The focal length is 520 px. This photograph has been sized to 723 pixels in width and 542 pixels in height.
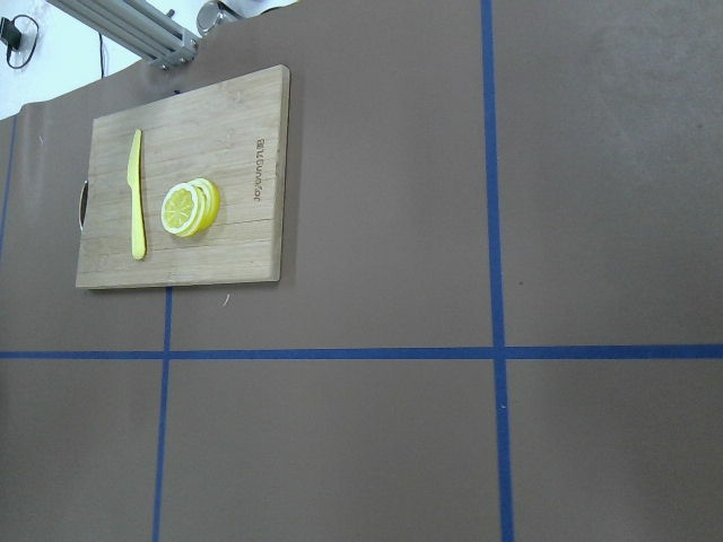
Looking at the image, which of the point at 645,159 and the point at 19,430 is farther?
the point at 19,430

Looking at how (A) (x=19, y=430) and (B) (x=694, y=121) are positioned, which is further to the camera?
(A) (x=19, y=430)

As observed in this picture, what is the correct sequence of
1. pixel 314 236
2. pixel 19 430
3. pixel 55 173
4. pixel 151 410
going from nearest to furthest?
1. pixel 314 236
2. pixel 151 410
3. pixel 19 430
4. pixel 55 173

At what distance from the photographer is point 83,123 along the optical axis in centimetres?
76.9

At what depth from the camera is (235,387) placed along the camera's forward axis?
557 millimetres

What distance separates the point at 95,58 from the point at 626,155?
0.950m

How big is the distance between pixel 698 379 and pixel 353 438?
0.281 metres

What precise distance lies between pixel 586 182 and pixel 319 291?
26.3 centimetres

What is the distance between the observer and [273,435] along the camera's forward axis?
52.4 centimetres

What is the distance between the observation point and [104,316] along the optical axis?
2.236ft

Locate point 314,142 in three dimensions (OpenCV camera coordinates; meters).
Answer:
(-0.051, -0.135, 0.555)

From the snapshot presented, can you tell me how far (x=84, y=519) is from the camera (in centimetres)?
64.1

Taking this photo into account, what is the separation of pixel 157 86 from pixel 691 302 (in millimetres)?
655

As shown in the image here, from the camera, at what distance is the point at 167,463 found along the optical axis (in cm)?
58.8

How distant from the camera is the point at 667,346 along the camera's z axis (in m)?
0.372

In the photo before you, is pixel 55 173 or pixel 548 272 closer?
pixel 548 272

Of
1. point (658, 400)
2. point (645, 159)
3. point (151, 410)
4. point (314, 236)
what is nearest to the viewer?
point (658, 400)

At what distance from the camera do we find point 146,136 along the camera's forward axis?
0.667 meters

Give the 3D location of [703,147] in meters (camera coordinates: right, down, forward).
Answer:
(0.248, -0.089, 0.380)

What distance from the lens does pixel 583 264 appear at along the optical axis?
408mm

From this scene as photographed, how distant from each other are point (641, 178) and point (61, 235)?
0.741 m

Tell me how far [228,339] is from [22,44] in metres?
0.973

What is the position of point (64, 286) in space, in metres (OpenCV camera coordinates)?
(-0.418, 0.024, 0.732)
